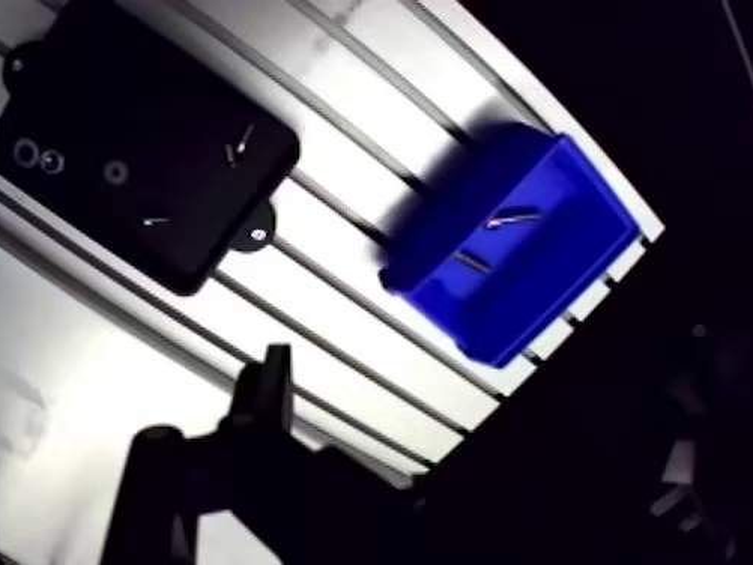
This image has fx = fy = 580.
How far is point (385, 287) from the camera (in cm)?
41.3
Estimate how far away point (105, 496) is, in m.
0.526
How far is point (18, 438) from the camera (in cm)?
48.7
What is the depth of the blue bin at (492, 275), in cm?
43.1
